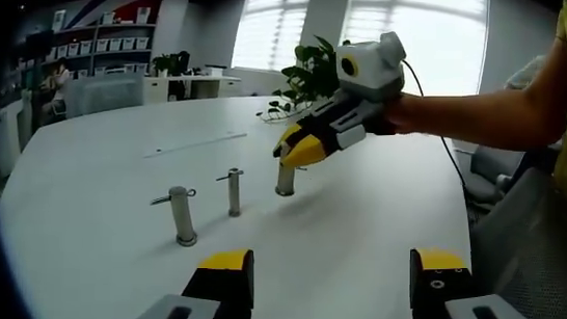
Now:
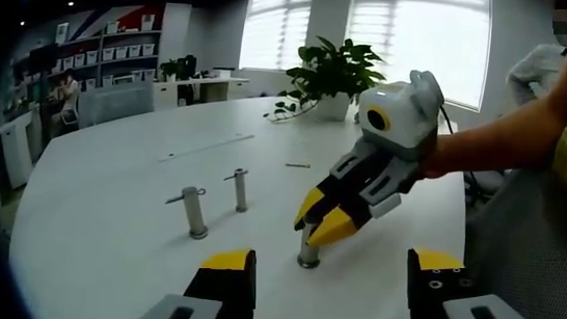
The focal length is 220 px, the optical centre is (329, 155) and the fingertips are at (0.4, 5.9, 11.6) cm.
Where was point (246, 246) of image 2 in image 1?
[243, 247]
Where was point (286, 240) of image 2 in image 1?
[282, 244]
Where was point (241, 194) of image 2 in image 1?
[235, 197]
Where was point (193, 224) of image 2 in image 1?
[181, 229]
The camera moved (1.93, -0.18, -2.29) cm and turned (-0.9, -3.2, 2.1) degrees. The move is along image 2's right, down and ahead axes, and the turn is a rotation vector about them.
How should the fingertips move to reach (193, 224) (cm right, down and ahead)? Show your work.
Match in image 1: (181, 229)
Lens distortion: too large to triangulate
Depth ≈ 21.8 cm
Right of the camera ≈ -16.3 cm
Down from the camera ≈ 8.3 cm
From the fingertips = (right, down, depth) − fingertips = (-16.3, 8.3, 21.8) − (0.4, 5.9, 11.6) = (-16.7, 2.4, 10.2) cm
Would the fingertips close on that exact spot? no
